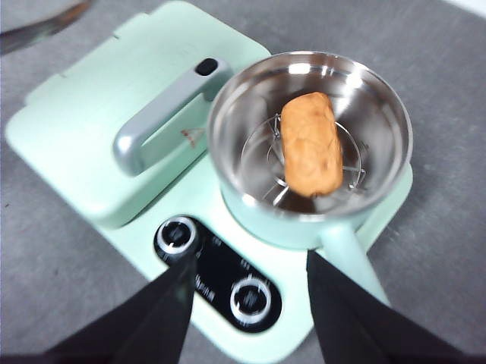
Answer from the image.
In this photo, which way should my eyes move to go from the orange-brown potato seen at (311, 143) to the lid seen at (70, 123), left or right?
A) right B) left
B)

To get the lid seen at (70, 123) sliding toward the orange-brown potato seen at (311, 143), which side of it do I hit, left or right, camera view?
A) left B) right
A)

